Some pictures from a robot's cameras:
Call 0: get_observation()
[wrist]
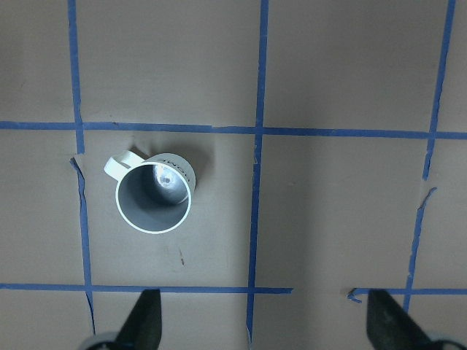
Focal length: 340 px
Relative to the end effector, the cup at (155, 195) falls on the left.
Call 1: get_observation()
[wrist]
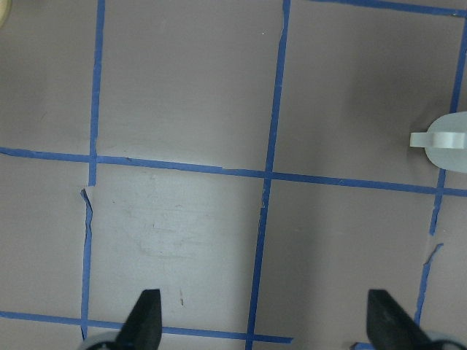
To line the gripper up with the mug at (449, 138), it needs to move 22 centimeters to the right.
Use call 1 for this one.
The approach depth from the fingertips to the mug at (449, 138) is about 23 centimeters.
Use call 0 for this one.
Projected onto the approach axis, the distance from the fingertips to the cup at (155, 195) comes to 31 centimeters.
